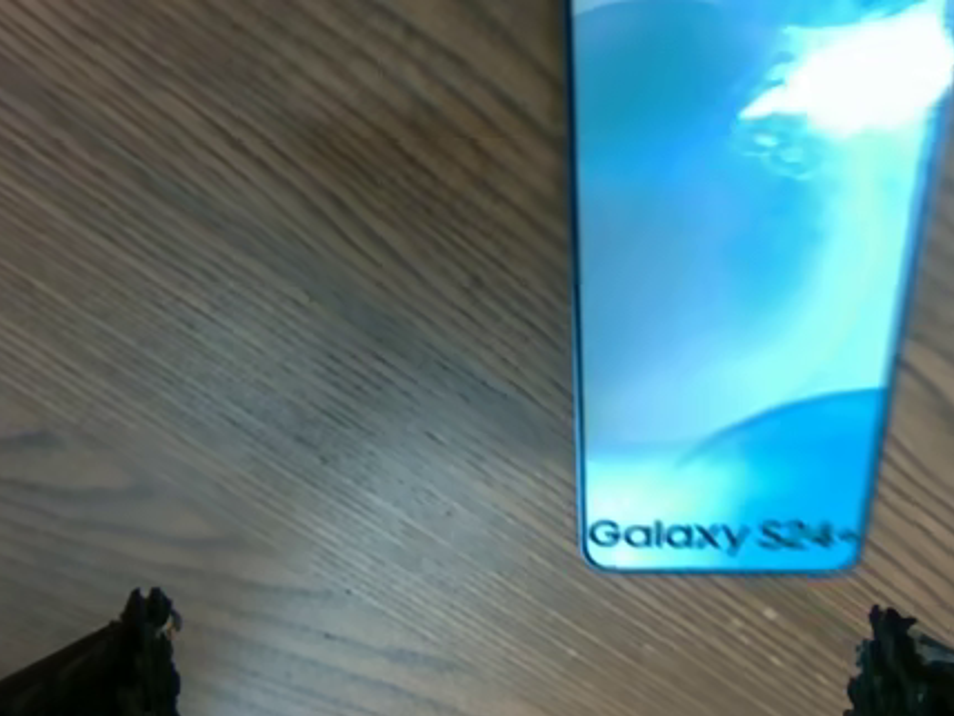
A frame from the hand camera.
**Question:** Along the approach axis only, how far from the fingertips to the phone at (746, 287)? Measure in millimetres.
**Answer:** 89 mm

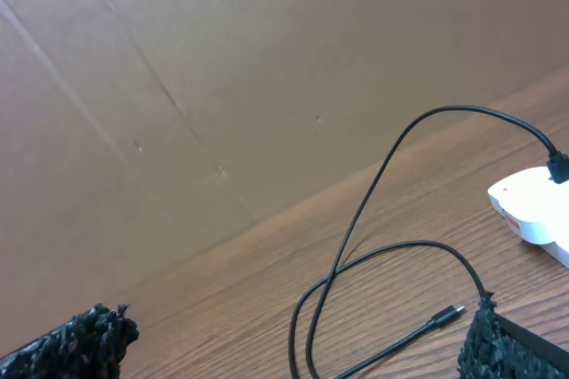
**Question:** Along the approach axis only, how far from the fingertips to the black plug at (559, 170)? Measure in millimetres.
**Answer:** 183 mm

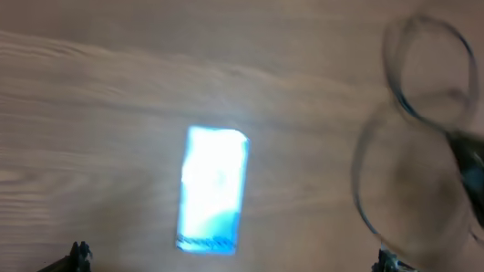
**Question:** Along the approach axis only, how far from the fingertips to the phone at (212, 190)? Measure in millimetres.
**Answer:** 265 mm

